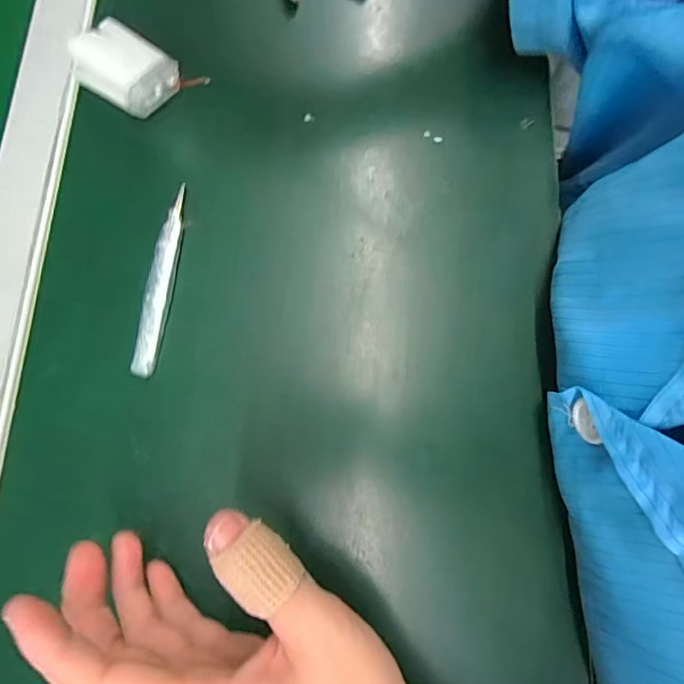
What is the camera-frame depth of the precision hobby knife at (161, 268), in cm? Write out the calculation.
Edge pixels: (185, 184), (137, 377)
Physical size across the line of sight ≈ 11.2 cm
Apparent size = √((185 - 137)² + (377 - 184)²) = 199 px
Focal length ≈ 480 px
Depth = focal length · physical size / apparent size = 480 · 11.2 / 199 = 27.0 cm
